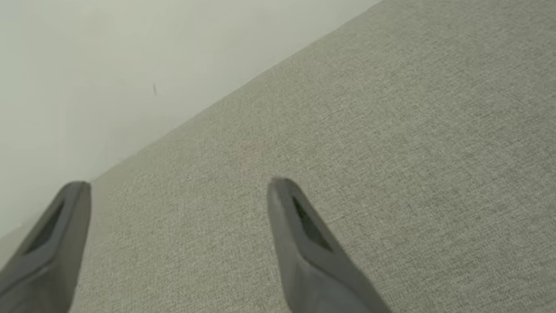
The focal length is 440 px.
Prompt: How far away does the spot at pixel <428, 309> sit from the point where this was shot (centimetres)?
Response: 19.3 cm.

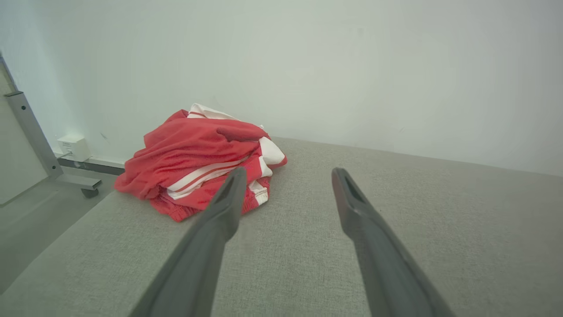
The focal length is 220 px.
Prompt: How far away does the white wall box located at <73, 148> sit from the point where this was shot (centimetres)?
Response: 77.5 cm.

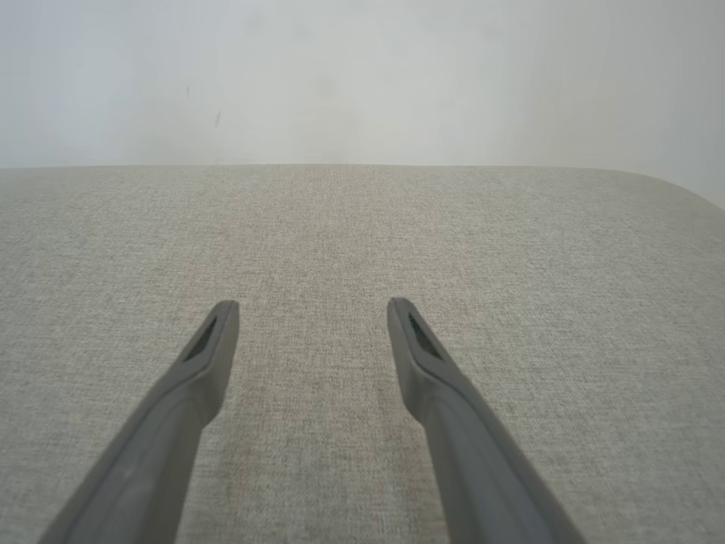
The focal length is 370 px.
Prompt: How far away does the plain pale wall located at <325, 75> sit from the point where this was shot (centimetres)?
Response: 46.3 cm.

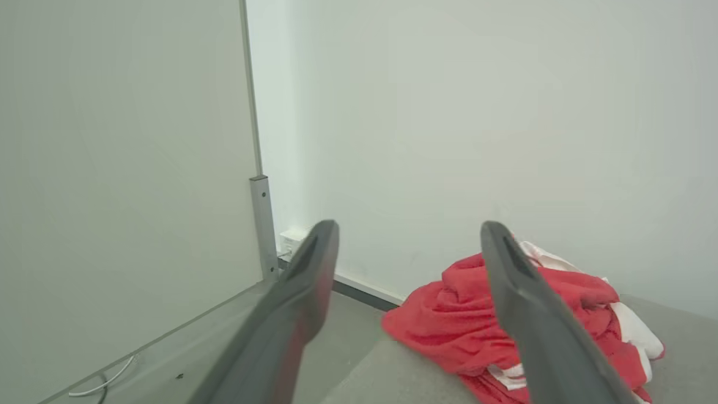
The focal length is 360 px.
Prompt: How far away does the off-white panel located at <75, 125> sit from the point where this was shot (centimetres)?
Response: 62.8 cm.

